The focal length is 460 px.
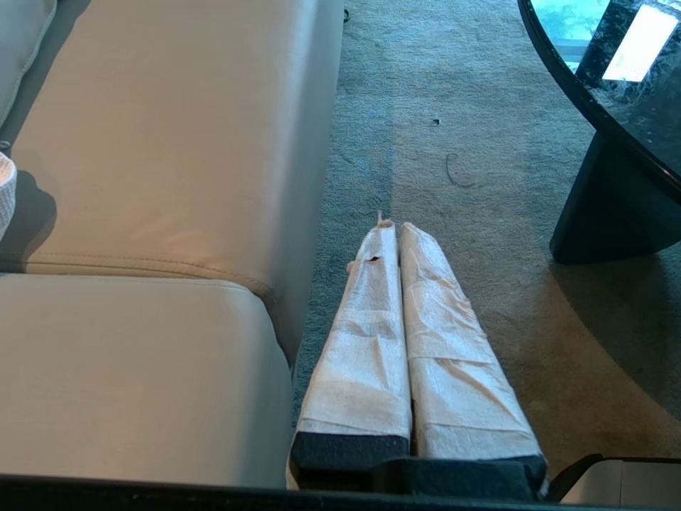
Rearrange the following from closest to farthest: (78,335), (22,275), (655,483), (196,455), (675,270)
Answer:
1. (196,455)
2. (78,335)
3. (22,275)
4. (655,483)
5. (675,270)

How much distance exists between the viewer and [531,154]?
972 mm

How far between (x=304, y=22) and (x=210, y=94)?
0.161 m

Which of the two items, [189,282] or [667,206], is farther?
[667,206]

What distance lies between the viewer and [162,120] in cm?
41.8

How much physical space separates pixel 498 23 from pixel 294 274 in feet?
3.731

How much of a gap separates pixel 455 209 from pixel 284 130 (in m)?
0.541

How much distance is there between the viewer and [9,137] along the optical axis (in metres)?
0.406

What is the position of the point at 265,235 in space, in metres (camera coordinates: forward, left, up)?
(0.377, 0.061, 0.016)

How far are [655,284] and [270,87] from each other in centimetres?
75.1

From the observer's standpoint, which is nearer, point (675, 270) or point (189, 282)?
point (189, 282)

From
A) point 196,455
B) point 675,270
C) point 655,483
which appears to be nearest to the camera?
point 196,455

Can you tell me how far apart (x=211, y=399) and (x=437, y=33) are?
1191mm

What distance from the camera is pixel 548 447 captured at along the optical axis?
0.661 m

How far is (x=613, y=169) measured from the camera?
592 millimetres

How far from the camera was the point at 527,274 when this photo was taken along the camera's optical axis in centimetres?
81.5

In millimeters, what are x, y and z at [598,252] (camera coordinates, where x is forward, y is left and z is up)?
(776, -445, 5)

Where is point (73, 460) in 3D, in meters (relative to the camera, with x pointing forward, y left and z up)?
(0.268, 0.155, -0.119)

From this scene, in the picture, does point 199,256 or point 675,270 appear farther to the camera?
point 675,270

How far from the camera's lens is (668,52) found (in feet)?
1.484

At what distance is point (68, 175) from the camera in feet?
1.273

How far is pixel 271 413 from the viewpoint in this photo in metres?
0.342

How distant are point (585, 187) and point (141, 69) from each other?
0.572 meters
